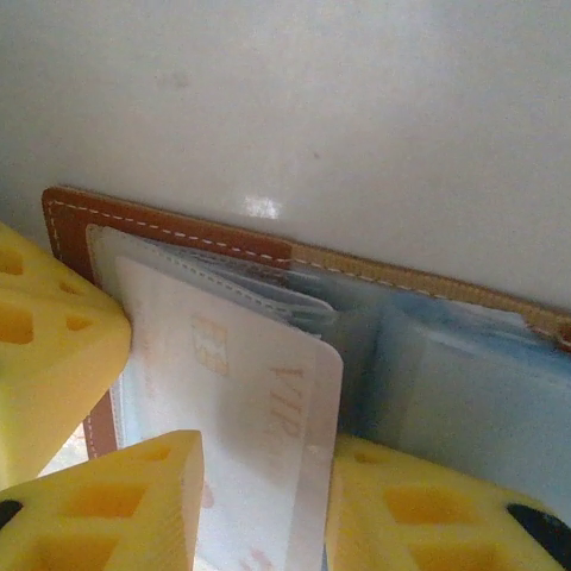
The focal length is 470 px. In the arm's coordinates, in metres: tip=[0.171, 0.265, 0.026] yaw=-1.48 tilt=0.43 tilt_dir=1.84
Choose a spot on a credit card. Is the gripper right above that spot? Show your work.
Credit card: pixel (239, 369)
Where the gripper would land: (261, 452)
Offset right in the image ~ -0.004 m
Offset up in the image ~ 0.021 m
Image right, in the arm's axes = (cos(yaw), sin(yaw)) = (cos(-1.48), sin(-1.48)) = (0.091, -0.996)
Image up, in the arm's axes = (-sin(yaw), cos(yaw)) = (0.996, 0.091)
Move = offset right * image right + offset up * image up = -0.004 * (0.091, -0.996) + 0.021 * (0.996, 0.091) = (0.021, 0.006) m
New position = tip + move = (0.171, 0.265) + (0.021, 0.006) = (0.192, 0.271) m
Distance to move = sqrt(0.021**2 + 0.006**2) = 0.022 m
Lined up (within 0.02 m)? 0.022 >= 0.02, so no
